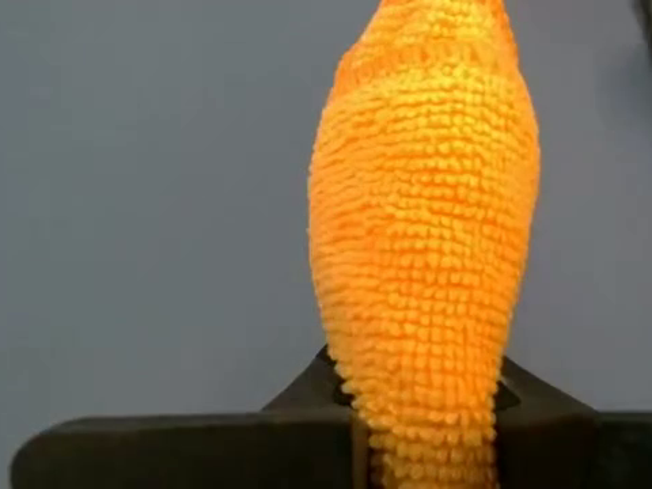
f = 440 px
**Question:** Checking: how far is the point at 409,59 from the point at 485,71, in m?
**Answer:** 0.013 metres.

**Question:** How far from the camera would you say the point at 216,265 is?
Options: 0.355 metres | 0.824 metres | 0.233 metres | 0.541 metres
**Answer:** 0.233 metres

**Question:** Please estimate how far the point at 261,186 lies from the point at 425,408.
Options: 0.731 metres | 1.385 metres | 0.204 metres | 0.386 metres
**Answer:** 0.204 metres

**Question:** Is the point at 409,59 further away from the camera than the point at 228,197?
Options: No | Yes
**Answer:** No

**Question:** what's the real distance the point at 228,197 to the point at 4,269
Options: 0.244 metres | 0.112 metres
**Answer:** 0.112 metres

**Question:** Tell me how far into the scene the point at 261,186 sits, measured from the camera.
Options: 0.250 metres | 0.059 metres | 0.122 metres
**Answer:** 0.250 metres

